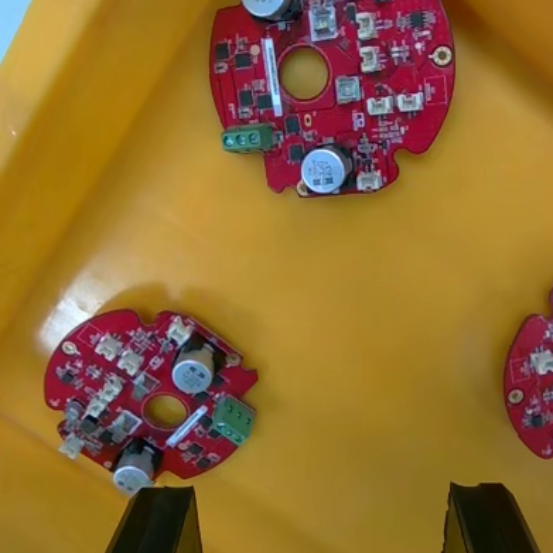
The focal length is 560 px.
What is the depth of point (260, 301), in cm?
23.8
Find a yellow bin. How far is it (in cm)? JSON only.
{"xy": [378, 359], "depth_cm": 24.0}
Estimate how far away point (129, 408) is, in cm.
24.8
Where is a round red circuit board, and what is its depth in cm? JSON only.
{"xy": [389, 64], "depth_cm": 19.6}
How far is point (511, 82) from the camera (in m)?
0.206
